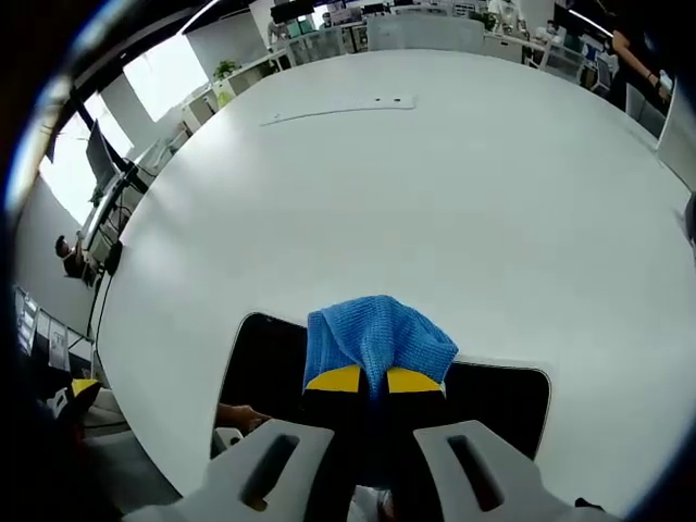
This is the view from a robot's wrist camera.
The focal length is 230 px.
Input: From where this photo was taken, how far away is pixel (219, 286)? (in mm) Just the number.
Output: 193
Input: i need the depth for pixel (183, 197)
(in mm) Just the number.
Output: 310
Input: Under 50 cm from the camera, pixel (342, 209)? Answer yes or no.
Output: yes
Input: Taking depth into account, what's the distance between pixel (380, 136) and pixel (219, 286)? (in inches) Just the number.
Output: 9.8
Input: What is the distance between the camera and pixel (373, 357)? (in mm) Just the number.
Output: 96
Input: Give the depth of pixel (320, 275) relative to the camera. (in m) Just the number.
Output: 0.174
